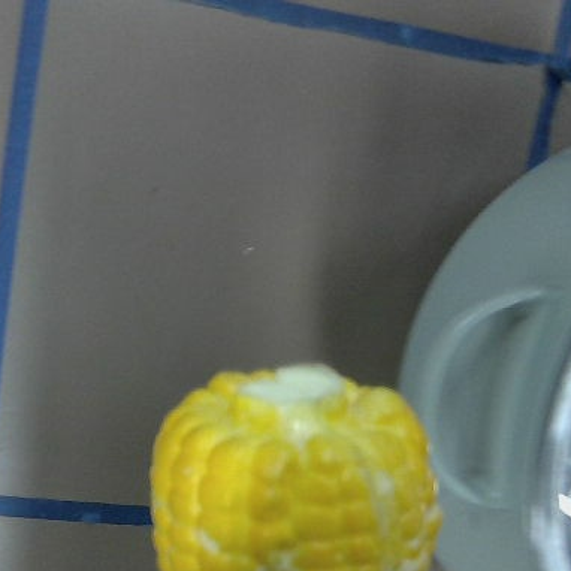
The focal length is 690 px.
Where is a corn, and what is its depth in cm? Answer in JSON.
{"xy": [295, 508], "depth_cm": 10.2}
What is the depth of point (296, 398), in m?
0.114
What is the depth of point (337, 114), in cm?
33.7
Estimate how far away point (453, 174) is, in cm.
34.9
